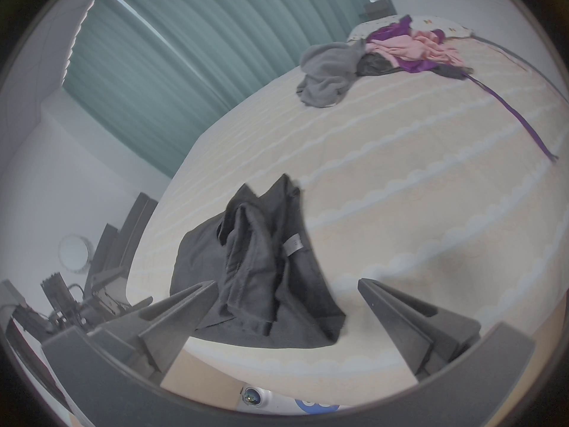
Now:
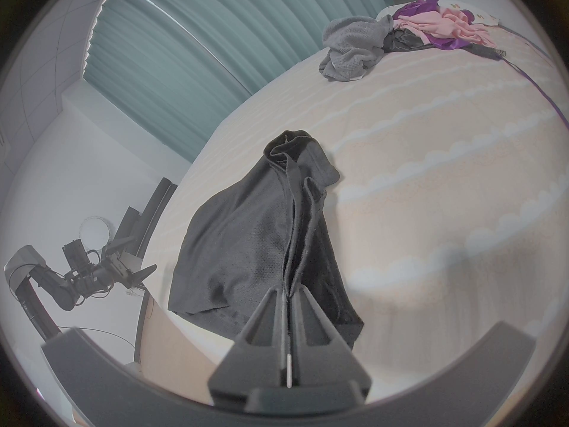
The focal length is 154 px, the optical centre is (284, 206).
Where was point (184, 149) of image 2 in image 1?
[162, 163]
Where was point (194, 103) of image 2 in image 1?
[172, 117]
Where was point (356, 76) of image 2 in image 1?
[331, 103]
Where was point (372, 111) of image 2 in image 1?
[345, 141]
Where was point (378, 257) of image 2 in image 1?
[352, 266]
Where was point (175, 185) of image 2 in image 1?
[154, 201]
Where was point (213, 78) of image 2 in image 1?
[191, 92]
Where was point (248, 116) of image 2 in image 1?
[229, 134]
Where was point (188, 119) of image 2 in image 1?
[165, 132]
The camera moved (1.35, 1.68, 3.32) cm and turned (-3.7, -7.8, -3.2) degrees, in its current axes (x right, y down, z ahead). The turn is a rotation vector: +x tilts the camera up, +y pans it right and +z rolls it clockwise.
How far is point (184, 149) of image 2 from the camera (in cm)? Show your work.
Match in image 1: (162, 163)
Lens distortion: too large to triangulate
Depth by eye ≈ 209.9 cm
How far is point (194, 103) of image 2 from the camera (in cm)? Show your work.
Match in image 1: (172, 117)
Lens distortion: too large to triangulate
Depth by eye ≈ 146.7 cm
